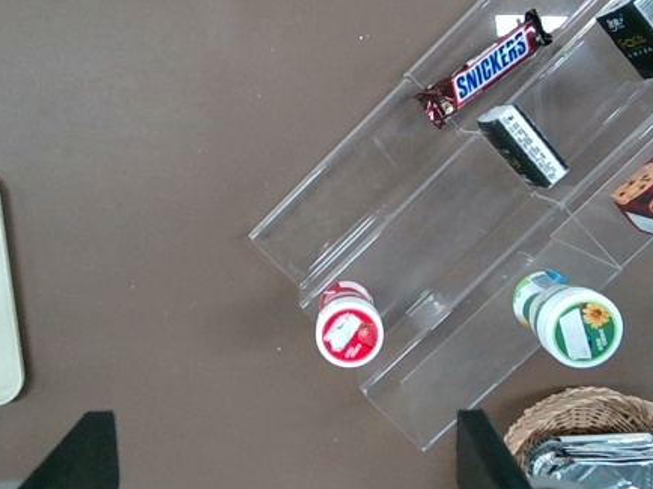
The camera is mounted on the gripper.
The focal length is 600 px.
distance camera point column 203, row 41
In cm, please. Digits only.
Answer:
58.4
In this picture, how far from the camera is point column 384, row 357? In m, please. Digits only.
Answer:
0.584
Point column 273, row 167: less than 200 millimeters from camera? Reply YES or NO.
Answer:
NO.
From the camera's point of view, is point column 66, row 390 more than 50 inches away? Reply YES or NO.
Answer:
NO.
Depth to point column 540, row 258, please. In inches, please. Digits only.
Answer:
20.8
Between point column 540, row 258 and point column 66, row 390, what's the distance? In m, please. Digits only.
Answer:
0.498
